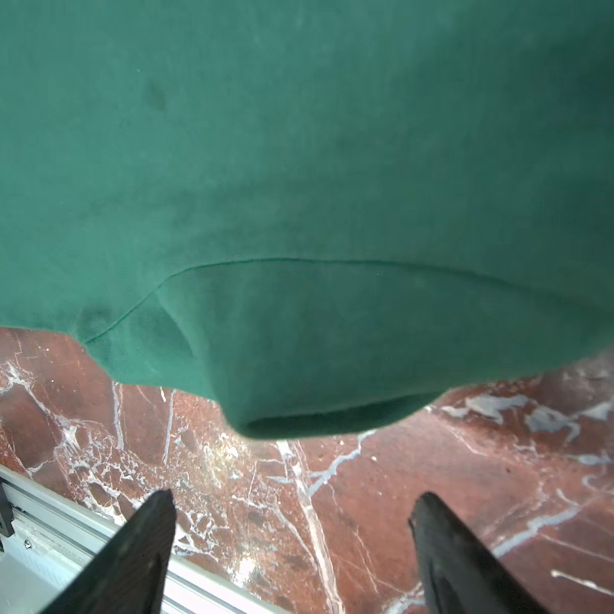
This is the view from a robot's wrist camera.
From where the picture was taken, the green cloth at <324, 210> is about 0.109 meters away.
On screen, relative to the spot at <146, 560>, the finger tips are higher.
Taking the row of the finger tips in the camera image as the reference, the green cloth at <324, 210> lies above it.
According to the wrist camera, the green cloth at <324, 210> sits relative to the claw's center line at 0.064 meters up.
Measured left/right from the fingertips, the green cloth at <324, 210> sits 0.012 meters right.
